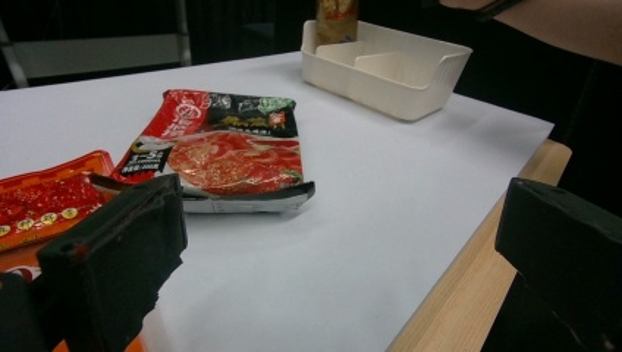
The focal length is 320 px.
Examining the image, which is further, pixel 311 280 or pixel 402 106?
pixel 402 106

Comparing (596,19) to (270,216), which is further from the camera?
(596,19)

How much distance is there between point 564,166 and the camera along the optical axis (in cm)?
43.4

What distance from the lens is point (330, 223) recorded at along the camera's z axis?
253 mm

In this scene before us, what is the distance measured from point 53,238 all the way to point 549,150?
57.7cm

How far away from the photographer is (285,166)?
25.2 cm

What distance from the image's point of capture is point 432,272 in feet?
0.730

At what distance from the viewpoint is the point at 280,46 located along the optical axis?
157.9 cm

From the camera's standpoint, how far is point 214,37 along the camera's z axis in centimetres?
236.0

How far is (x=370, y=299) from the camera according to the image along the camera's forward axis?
19.9cm

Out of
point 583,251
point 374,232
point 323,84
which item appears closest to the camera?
point 583,251

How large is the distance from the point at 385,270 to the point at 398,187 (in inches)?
4.29

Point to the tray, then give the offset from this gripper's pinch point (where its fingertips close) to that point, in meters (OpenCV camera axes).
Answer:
(389, 69), offset (0.119, -0.184, 0.412)

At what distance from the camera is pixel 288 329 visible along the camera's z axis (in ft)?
0.580

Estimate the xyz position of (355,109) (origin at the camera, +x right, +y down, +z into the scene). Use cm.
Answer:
(6.5, -9.8, 46.5)

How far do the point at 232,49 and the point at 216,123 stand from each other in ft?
7.938

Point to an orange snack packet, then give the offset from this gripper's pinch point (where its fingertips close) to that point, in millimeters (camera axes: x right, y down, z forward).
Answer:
(44, 201), offset (-196, 10, 107)

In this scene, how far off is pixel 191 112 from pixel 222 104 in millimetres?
35

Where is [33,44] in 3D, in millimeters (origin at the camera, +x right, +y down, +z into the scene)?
(-1192, -564, 1355)
